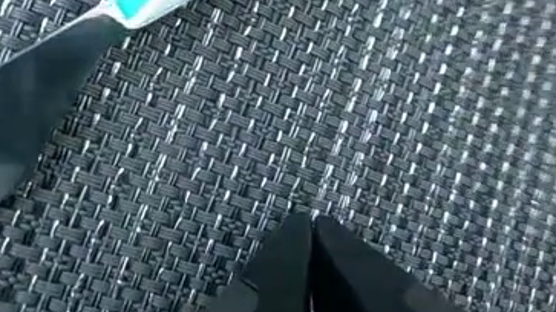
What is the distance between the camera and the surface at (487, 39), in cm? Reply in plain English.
The surface at (487, 39) appears at a camera distance of 13 cm.

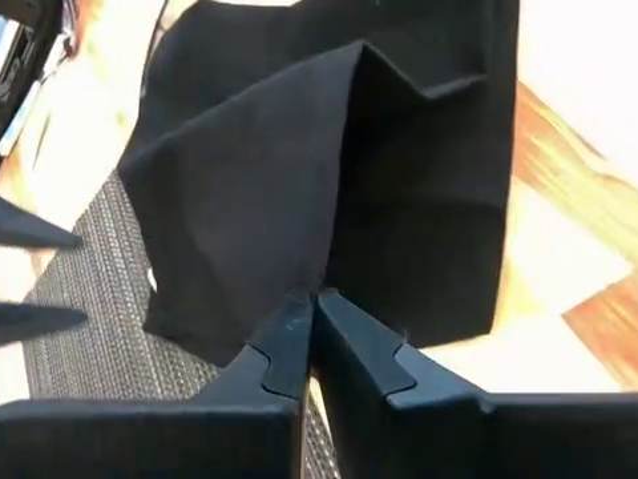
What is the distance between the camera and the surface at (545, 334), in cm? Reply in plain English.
The surface at (545, 334) appears at a camera distance of 17 cm.

